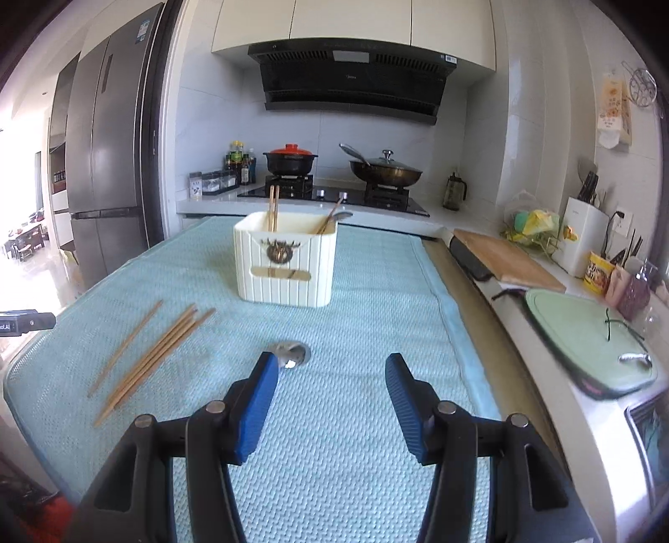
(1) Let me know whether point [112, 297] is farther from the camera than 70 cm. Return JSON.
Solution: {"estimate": false}
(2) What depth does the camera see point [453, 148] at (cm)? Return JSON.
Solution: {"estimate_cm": 112.0}
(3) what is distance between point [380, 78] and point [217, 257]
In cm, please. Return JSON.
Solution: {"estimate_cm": 106.8}
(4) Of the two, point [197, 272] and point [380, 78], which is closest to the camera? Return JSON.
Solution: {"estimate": "point [197, 272]"}
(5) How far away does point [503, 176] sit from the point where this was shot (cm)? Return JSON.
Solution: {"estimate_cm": 73.9}
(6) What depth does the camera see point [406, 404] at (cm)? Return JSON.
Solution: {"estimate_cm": 8.4}
